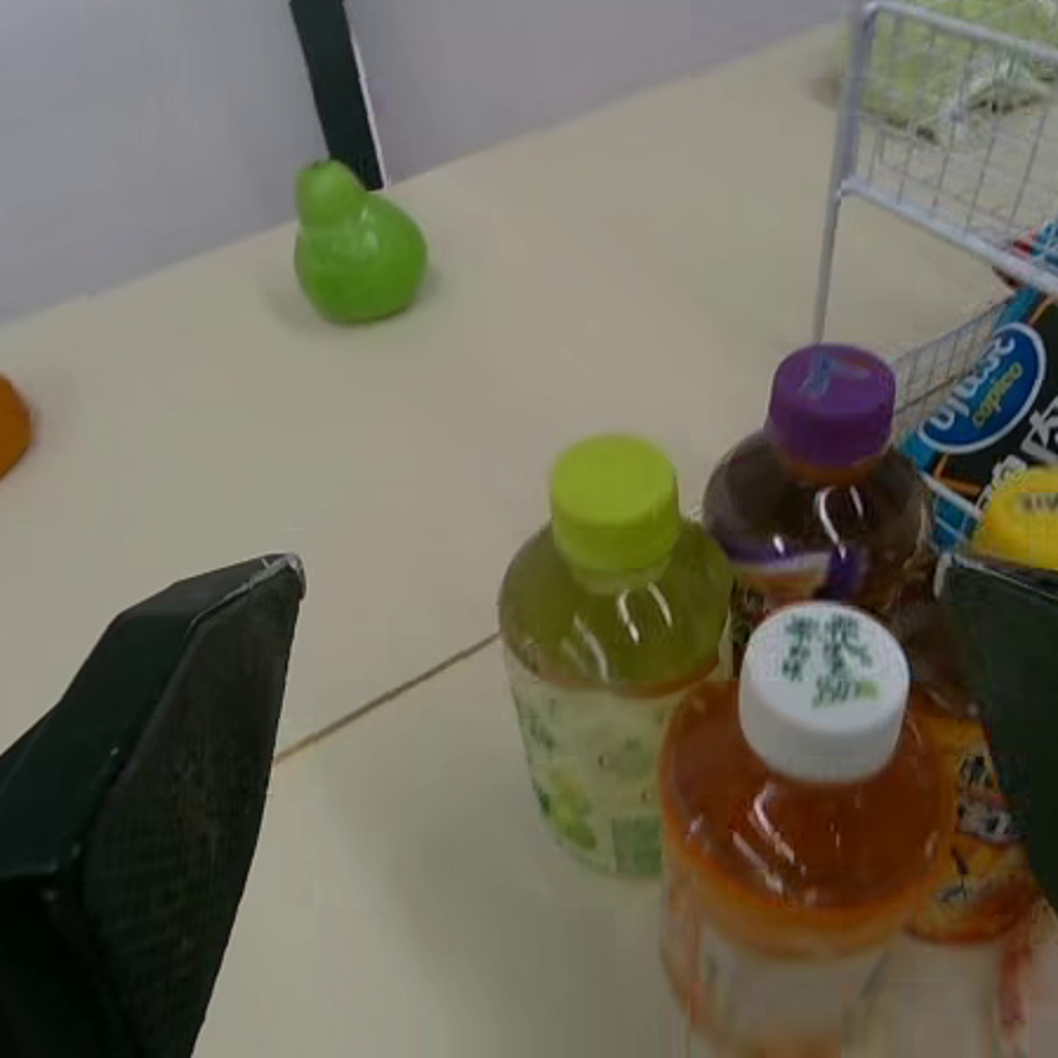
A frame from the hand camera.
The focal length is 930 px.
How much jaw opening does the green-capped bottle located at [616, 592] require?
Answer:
0.052 meters
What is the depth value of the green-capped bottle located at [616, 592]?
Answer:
0.214 meters
